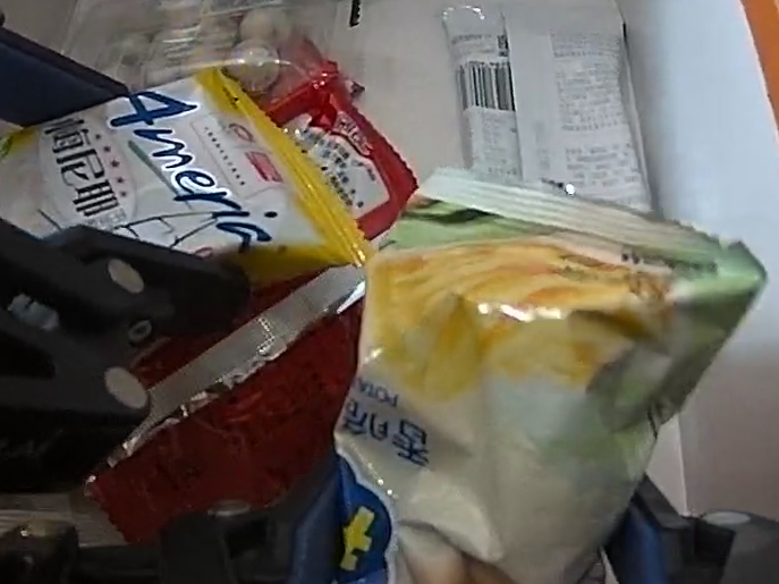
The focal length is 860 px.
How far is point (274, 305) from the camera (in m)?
0.19
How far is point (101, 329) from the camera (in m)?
0.13
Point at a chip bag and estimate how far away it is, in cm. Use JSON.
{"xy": [533, 332], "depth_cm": 10.6}
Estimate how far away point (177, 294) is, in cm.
15.6
